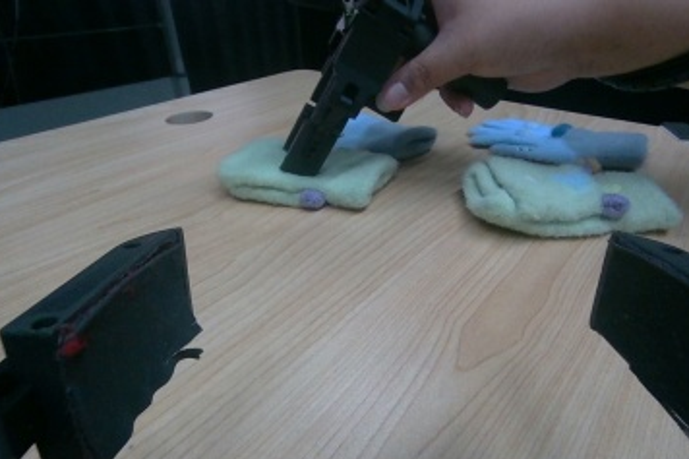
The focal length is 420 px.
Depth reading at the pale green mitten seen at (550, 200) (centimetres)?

Around 23.3 centimetres.

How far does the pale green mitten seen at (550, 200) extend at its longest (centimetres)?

Roughly 12.4 centimetres.

